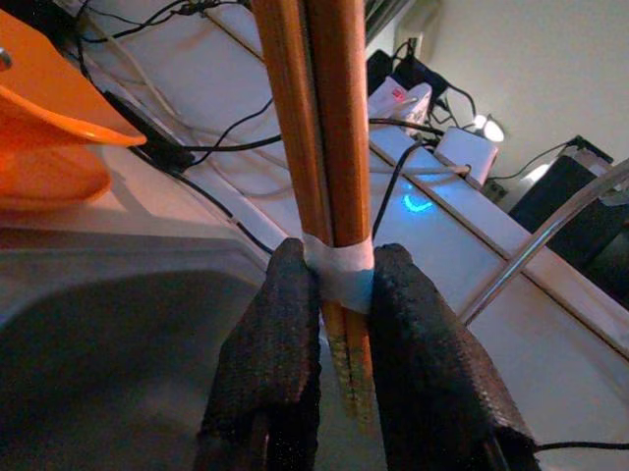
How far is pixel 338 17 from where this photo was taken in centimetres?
5.5

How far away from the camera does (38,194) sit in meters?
0.213

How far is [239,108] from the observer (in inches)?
20.75

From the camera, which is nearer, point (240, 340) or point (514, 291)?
point (240, 340)

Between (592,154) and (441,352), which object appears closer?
(441,352)

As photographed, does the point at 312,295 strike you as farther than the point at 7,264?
No

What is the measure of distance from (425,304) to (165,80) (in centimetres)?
58.0

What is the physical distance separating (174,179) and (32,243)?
31.9 cm

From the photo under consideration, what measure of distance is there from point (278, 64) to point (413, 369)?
52mm

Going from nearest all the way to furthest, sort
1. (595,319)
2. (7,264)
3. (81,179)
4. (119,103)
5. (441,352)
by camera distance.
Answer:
(441,352), (7,264), (81,179), (595,319), (119,103)

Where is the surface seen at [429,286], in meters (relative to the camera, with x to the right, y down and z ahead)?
(0.024, 0.011, 0.079)

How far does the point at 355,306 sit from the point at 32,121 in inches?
6.79

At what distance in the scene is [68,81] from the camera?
0.288 metres

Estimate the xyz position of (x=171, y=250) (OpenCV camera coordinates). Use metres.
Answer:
(-0.113, 0.016, 0.316)

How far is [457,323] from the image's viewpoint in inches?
2.71

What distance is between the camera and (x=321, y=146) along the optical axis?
0.221ft

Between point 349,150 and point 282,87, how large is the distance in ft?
0.049

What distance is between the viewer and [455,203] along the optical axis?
0.472 m

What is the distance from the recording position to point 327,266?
0.267ft

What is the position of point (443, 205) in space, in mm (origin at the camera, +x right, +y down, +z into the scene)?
(162, -32, 486)

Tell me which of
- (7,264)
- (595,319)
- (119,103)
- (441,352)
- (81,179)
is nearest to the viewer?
(441,352)

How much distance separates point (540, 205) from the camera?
54.6 centimetres

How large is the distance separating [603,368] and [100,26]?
809 mm
